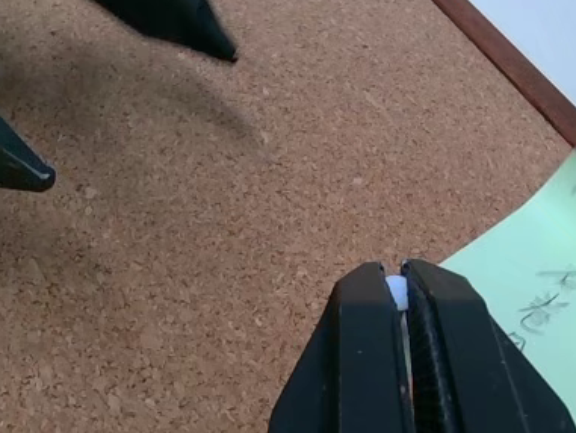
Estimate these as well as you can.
1. What distance separates the point at (339, 179) from the point at (195, 40)? (in meters) Answer in a sentence.
The point at (195, 40) lies at a distance from the point at (339, 179) of about 0.064 metres.
2. the point at (384, 123) vs the point at (182, 193), which is further away
Answer in a sentence.
Of the point at (384, 123) and the point at (182, 193), the more distant from the viewpoint is the point at (384, 123).
3. The point at (182, 193) to the point at (469, 11), how far? (in meters) Answer in a sentence.
As the crow flies, the point at (182, 193) to the point at (469, 11) is 0.185 metres.
4. the depth at the point at (272, 258)? (in meters) Answer in a sentence.
The estimated depth of the point at (272, 258) from the camera is 0.177 metres.
